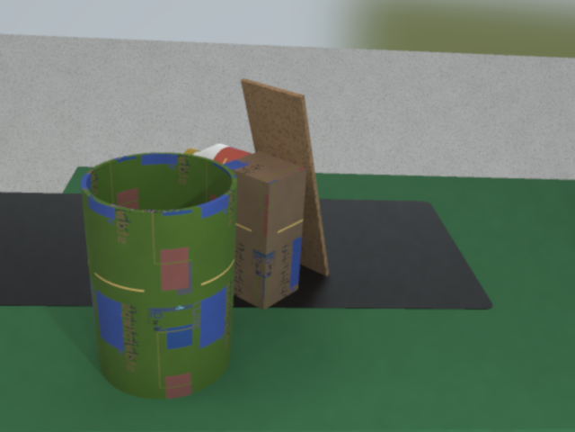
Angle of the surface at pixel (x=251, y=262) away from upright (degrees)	0
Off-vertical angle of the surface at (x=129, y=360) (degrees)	1
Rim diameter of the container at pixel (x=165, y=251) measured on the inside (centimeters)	11.0
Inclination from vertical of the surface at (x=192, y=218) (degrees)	0
